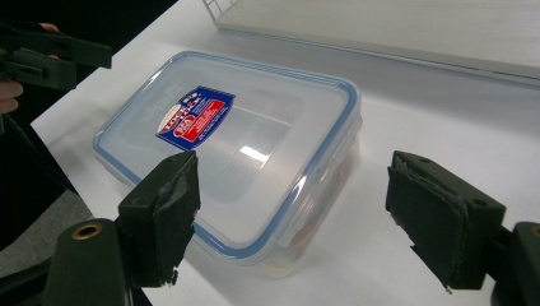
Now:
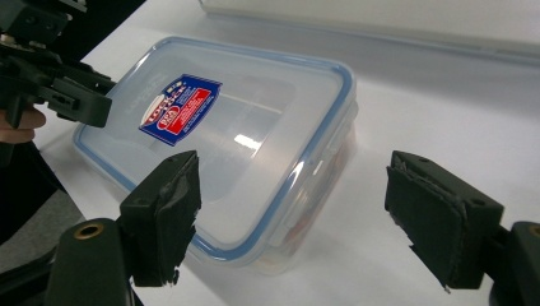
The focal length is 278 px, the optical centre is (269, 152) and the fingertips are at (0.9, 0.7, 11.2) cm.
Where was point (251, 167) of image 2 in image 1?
[262, 173]
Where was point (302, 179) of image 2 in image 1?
[310, 184]
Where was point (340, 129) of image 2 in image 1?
[345, 140]
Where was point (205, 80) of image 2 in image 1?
[219, 92]
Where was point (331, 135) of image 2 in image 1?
[337, 146]
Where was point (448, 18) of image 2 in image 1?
[448, 40]
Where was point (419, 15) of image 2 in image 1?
[420, 37]
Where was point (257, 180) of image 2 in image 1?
[267, 185]
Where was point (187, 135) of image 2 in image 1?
[202, 143]
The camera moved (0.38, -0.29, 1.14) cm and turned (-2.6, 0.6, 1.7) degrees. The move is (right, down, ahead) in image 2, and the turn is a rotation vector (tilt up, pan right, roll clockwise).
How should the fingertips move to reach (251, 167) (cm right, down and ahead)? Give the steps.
Match in image 1: (262, 173)
Lens distortion: small
With the camera's turn undone = (262, 173) rotated by (2.6, -0.6, -1.7) degrees = (260, 161)
Disparity in x = 260 - 251 = 9 px, too small to triangulate
Depth by eye ~ 14.0 cm
Right of the camera = (x - centre x) * depth / focal length = (251 - 269) * 14.0 / 278 = -0.9 cm
Down from the camera = (y - centre y) * depth / focal length = (167 - 152) * 14.0 / 278 = 0.8 cm
Offset = (right, down, depth) - fingertips = (-0.9, 0.8, 14.0) - (0.9, 0.7, 11.2) = (-1.8, 0.1, 2.8) cm
Is that point where the fingertips would close? no
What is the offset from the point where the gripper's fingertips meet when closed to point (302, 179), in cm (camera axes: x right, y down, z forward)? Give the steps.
Match in image 1: (310, 184)
Lens distortion: small
With the camera's turn undone = (310, 184) rotated by (2.6, -0.6, -1.7) degrees = (308, 170)
Disparity in y = 170 - 179 = -9 px, too small to triangulate
Depth by eye ~ 12.9 cm
Right of the camera = (x - centre x) * depth / focal length = (302 - 269) * 12.9 / 278 = 1.5 cm
Down from the camera = (y - centre y) * depth / focal length = (179 - 152) * 12.9 / 278 = 1.3 cm
Offset = (right, down, depth) - fingertips = (1.5, 1.3, 12.9) - (0.9, 0.7, 11.2) = (0.6, 0.6, 1.7) cm
Is that point where the fingertips would close? maybe
